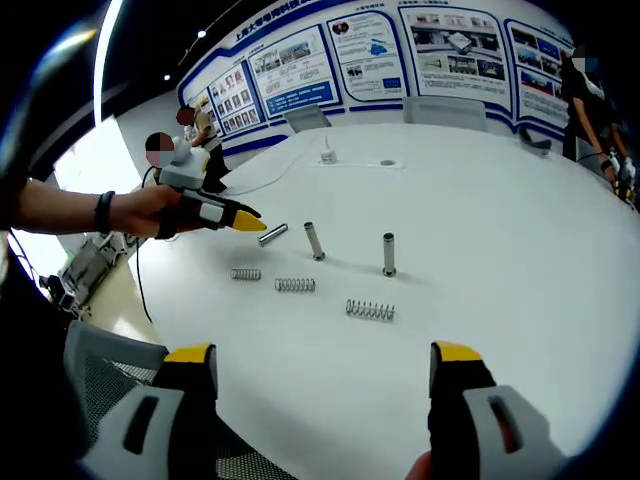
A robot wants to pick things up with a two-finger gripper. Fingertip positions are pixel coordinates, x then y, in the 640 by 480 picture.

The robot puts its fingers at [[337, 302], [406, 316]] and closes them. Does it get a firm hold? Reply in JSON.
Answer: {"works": true}

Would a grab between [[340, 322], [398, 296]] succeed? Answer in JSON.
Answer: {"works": false, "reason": "slips"}

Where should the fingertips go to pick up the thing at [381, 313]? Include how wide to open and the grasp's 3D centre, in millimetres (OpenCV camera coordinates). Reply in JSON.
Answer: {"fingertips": [[341, 304], [401, 316]], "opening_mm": 67, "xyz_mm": [49, 66, 212]}

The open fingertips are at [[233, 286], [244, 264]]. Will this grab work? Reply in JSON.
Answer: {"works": true}

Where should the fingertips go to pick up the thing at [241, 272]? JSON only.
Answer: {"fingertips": [[239, 287], [253, 263]]}

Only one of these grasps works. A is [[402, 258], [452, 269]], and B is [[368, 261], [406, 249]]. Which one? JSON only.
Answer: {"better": "B", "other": "misses"}

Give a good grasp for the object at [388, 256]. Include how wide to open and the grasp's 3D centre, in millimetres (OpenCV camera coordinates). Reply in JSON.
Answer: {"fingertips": [[374, 257], [403, 256]], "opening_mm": 33, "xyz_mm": [73, 10, 229]}

